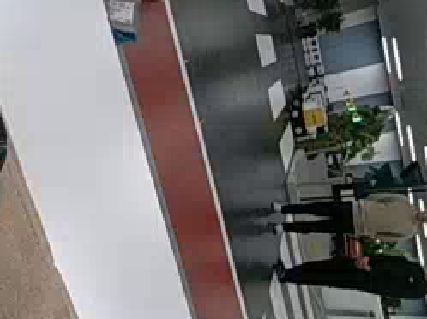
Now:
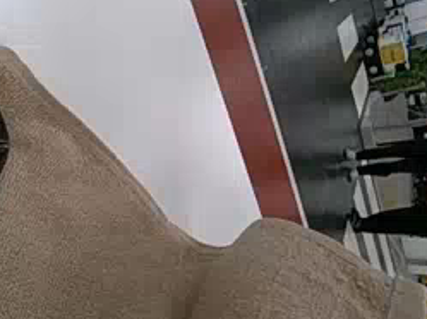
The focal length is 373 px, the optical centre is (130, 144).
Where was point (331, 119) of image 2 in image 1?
[261, 173]
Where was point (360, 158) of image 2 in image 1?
[286, 212]
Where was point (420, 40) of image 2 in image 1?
[337, 107]
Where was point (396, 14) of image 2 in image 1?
[317, 83]
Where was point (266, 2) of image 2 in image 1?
[206, 62]
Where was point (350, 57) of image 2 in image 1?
[278, 117]
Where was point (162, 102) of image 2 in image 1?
[83, 158]
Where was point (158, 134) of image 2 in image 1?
[77, 190]
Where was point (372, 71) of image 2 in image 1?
[297, 131]
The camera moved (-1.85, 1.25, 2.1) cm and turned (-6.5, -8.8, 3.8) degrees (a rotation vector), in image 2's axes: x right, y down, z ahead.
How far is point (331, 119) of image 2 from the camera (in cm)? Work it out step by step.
In image 1: (261, 173)
Lens distortion: small
Without the rotation = (261, 173) rotated by (6.5, 8.8, -3.8) degrees = (330, 120)
Parallax in x = 330 − 331 = -1 px, too small to triangulate
Depth ≈ 448.6 cm
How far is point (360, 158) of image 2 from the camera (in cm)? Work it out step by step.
In image 1: (286, 212)
Lens distortion: small
Without the rotation = (286, 212) rotated by (6.5, 8.8, -3.8) degrees = (359, 160)
Parallax in y = 160 − 158 = 2 px, too small to triangulate
Depth ≈ 460.5 cm
